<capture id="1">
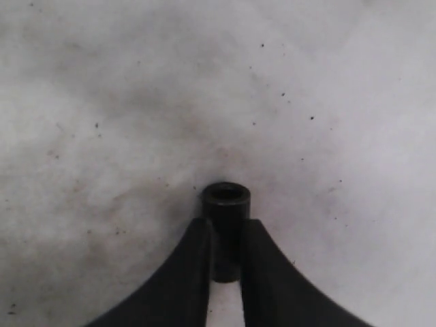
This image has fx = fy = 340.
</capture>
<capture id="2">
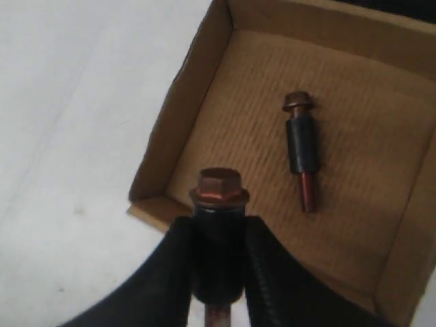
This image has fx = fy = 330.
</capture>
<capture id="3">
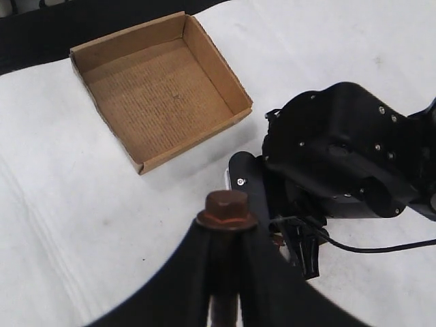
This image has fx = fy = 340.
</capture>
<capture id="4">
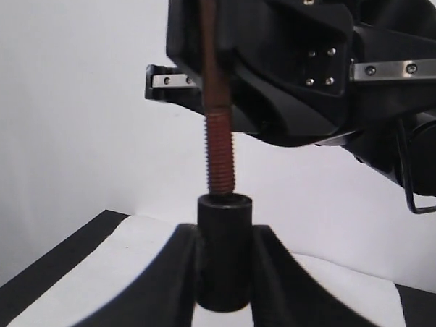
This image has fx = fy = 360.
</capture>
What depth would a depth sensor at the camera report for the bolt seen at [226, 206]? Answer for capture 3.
10.4 cm.
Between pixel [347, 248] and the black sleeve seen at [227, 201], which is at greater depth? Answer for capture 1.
Pixel [347, 248].
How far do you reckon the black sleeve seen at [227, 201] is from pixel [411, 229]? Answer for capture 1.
12.6 cm.
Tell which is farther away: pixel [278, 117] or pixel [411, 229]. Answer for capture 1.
Pixel [411, 229].
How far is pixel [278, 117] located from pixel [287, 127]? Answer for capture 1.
0.6 cm.
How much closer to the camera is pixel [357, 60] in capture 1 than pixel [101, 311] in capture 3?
18.7 cm.
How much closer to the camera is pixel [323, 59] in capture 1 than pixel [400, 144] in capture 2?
8.1 cm.
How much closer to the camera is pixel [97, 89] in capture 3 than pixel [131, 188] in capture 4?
42.4 cm.
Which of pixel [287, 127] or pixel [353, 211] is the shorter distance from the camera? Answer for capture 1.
Pixel [287, 127].
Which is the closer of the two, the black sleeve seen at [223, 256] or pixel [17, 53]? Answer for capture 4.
The black sleeve seen at [223, 256].
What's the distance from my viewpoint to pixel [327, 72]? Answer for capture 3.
52.5 cm.
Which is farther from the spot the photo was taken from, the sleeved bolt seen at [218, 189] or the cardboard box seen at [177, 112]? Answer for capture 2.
The cardboard box.
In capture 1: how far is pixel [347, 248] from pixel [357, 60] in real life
8.8 cm.
